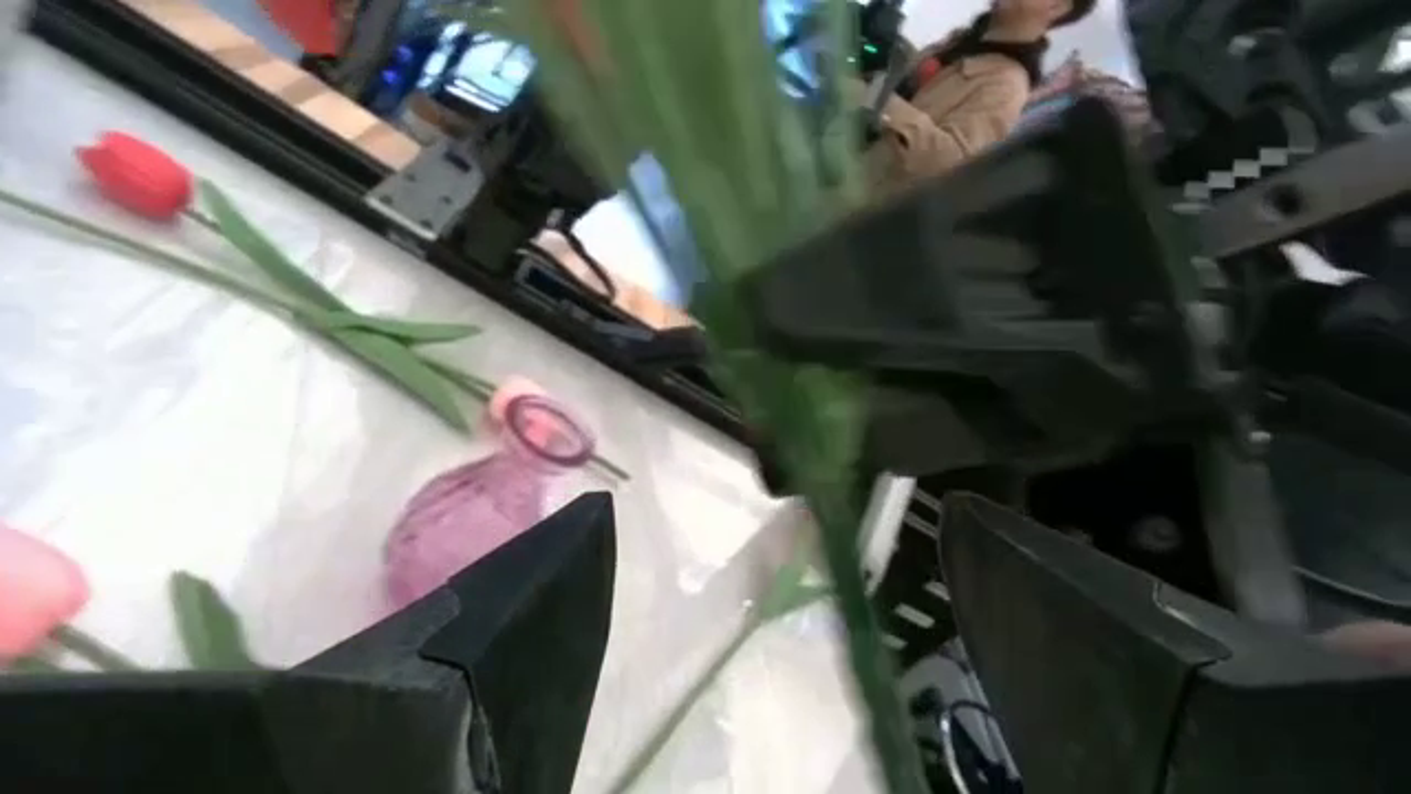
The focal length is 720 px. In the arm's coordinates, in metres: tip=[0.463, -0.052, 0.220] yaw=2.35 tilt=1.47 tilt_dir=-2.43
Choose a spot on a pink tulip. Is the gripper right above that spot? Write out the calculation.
Pink tulip: at (40, 576)
Spot straight below the gripper: (778, 528)
Offset right in the picture ~ -0.122 m
Offset up in the picture ~ 0.071 m (as if seen from straight overhead; perspective puts the point's pixel below the landing spot)
Picture right, in the arm's axes = (cos(yaw), sin(yaw)) = (cos(2.35), sin(2.35)) = (-0.703, 0.711)
Picture up, in the arm's axes = (-sin(yaw), cos(yaw)) = (-0.711, -0.703)
Move = offset right * picture right + offset up * picture up = -0.122 * (-0.703, 0.711) + 0.071 * (-0.711, -0.703) = (0.035, -0.137) m
Goal = tip + move = (0.463, -0.052) + (0.035, -0.137) = (0.498, -0.189) m
Distance to move = sqrt(0.035**2 + (-0.137)**2) = 0.141 m
Lined up (within 0.02 m)? 0.141 >= 0.02, so no
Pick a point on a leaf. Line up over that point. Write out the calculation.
Leaf: at (208, 620)
Spot straight below the gripper: (778, 528)
Offset right in the picture ~ -0.083 m
Offset up in the picture ~ 0.097 m (as if seen from straight overhead; perspective puts the point's pixel below the landing spot)
Picture right, in the arm's axes = (cos(yaw), sin(yaw)) = (cos(2.35), sin(2.35)) = (-0.703, 0.711)
Picture up, in the arm's axes = (-sin(yaw), cos(yaw)) = (-0.711, -0.703)
Move = offset right * picture right + offset up * picture up = -0.083 * (-0.703, 0.711) + 0.097 * (-0.711, -0.703) = (-0.011, -0.127) m
Goal = tip + move = (0.463, -0.052) + (-0.011, -0.127) = (0.452, -0.179) m
Distance to move = sqrt((-0.011)**2 + (-0.127)**2) = 0.127 m
Lined up before moving (within 0.02 m)? 0.127 >= 0.02, so no
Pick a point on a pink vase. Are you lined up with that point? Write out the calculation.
Pink vase: at (477, 506)
Spot straight below the gripper: (778, 528)
Offset right in the picture ~ -0.025 m
Offset up in the picture ~ 0.144 m
Picture right, in the arm's axes = (cos(yaw), sin(yaw)) = (cos(2.35), sin(2.35)) = (-0.703, 0.711)
Picture up, in the arm's axes = (-sin(yaw), cos(yaw)) = (-0.711, -0.703)
Move = offset right * picture right + offset up * picture up = -0.025 * (-0.703, 0.711) + 0.144 * (-0.711, -0.703) = (-0.085, -0.119) m
Goal = tip + move = (0.463, -0.052) + (-0.085, -0.119) = (0.378, -0.171) m
Distance to move = sqrt((-0.085)**2 + (-0.119)**2) = 0.146 m
Lined up (within 0.02 m)? 0.146 >= 0.02, so no
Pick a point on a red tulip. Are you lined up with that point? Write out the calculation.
Red tulip: at (144, 179)
Spot straight below the gripper: (778, 528)
Offset right in the picture ~ -0.247 m
Offset up in the picture ~ 0.286 m
Picture right, in the arm's axes = (cos(yaw), sin(yaw)) = (cos(2.35), sin(2.35)) = (-0.703, 0.711)
Picture up, in the arm's axes = (-sin(yaw), cos(yaw)) = (-0.711, -0.703)
Move = offset right * picture right + offset up * picture up = -0.247 * (-0.703, 0.711) + 0.286 * (-0.711, -0.703) = (-0.030, -0.377) m
Goal = tip + move = (0.463, -0.052) + (-0.030, -0.377) = (0.433, -0.429) m
Distance to move = sqrt((-0.030)**2 + (-0.377)**2) = 0.378 m
Lined up (within 0.02 m)? 0.378 >= 0.02, so no
